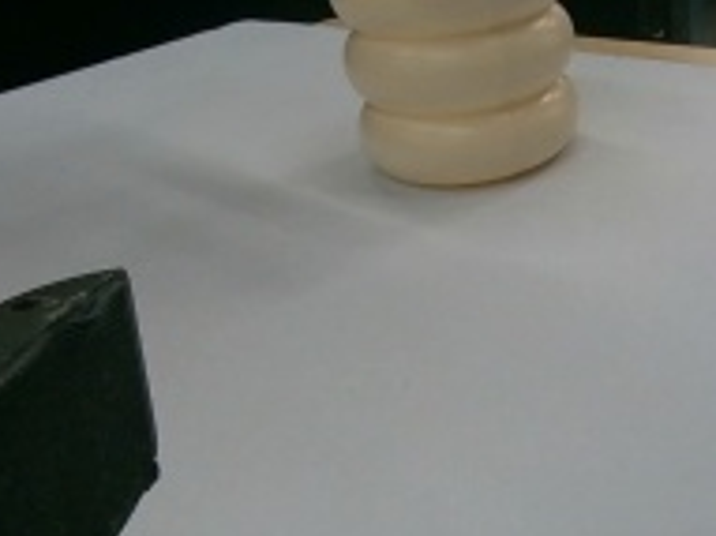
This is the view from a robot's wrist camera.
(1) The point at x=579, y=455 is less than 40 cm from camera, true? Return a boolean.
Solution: true
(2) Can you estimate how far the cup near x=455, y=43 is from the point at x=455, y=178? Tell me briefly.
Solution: I get 6 cm.
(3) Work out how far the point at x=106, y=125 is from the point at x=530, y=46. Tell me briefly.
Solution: They're about 32 cm apart.
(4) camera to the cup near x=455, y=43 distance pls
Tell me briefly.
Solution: About 33 cm.
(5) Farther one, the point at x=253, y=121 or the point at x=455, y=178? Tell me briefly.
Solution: The point at x=253, y=121 is further.
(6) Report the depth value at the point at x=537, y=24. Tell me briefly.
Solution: 33 cm from the camera.
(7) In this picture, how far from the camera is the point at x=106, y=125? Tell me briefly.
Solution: 55 cm.
